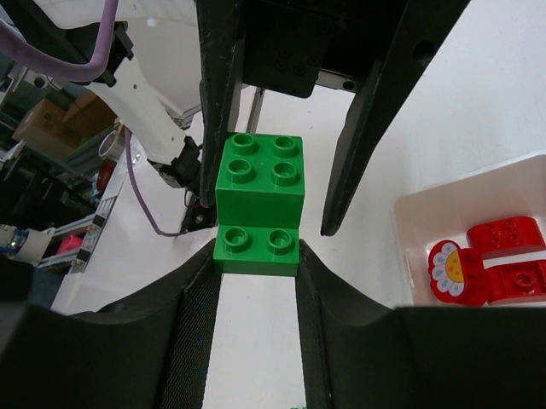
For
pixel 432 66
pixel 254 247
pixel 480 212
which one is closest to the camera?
pixel 254 247

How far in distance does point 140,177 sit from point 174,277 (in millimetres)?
958

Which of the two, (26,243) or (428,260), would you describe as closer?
(428,260)

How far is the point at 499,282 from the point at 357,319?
31.4 centimetres

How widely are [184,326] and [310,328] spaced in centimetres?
3.2

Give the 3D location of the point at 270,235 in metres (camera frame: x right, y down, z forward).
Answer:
(-0.001, 0.010, 0.124)

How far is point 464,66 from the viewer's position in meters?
0.48

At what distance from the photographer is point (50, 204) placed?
81.88 inches

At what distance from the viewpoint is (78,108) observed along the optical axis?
4064 mm

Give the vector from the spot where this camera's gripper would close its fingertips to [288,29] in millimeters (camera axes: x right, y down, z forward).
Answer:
(13, -99, 2)

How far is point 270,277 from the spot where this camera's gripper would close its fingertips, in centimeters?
36.5

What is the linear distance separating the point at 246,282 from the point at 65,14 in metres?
0.40

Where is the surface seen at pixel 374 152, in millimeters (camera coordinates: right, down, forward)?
(152, -86, 499)

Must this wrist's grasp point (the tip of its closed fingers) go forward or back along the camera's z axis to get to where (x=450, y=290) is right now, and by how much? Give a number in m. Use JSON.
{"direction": "forward", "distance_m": 0.163}

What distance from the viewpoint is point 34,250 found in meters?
1.07

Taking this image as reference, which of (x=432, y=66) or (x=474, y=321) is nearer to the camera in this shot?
(x=474, y=321)

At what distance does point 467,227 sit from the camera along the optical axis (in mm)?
353

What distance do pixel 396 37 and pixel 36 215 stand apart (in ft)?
7.73

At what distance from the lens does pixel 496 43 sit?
46.5 centimetres

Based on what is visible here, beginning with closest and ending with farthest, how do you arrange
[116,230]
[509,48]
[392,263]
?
[392,263], [509,48], [116,230]

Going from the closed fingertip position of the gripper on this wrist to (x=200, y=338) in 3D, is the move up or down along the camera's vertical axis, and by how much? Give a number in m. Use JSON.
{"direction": "down", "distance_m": 0.023}

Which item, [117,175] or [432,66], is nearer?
[432,66]

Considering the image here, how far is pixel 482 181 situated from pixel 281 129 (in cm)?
43.0

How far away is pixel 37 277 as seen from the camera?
991 millimetres

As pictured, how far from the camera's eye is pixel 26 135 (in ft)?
12.88

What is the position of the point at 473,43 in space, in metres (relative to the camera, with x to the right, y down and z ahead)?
(0.297, -0.246, 0.488)

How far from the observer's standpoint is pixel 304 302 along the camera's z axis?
0.10m
